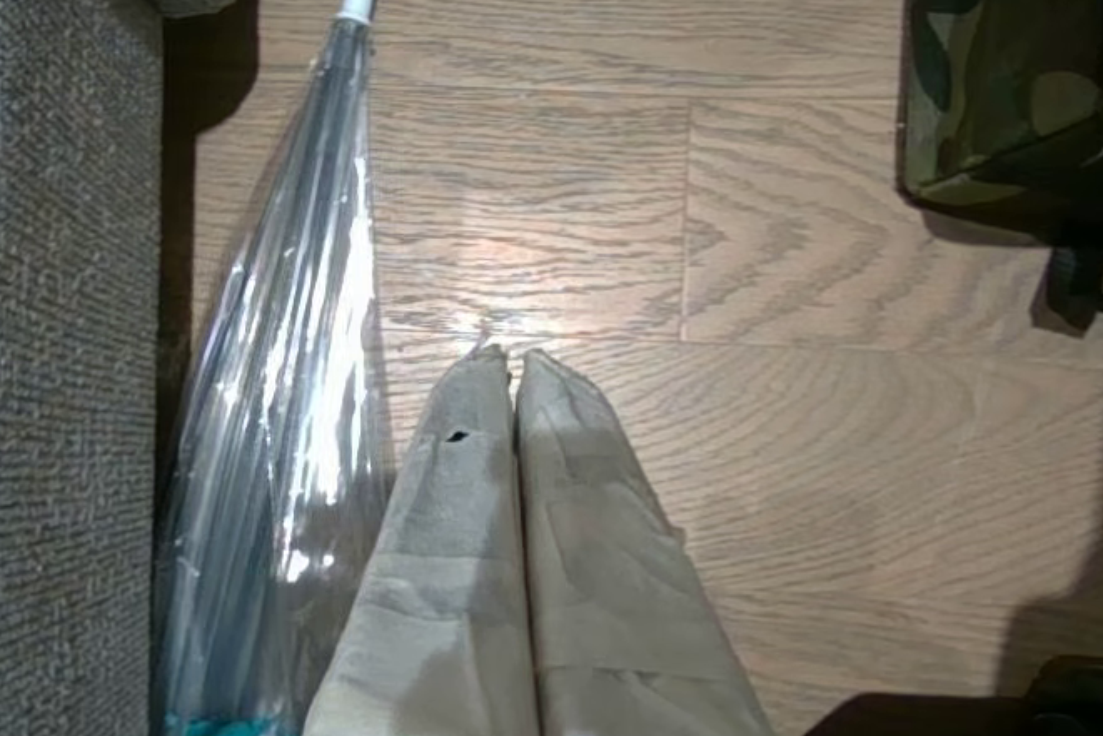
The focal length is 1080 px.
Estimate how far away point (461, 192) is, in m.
0.587
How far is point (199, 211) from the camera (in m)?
0.592
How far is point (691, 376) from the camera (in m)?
0.583
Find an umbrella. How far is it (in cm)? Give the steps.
Position in the image: (276, 483)
Endpoints: (182, 418), (382, 455)
Span in the image = sqrt((382 - 182)**2 + (455 - 418)**2) = 203 px
Actual span ~ 10.4 cm
Depth = focal length * actual span / span in the image = 1080 * 10.4 / 203 = 55.3 cm
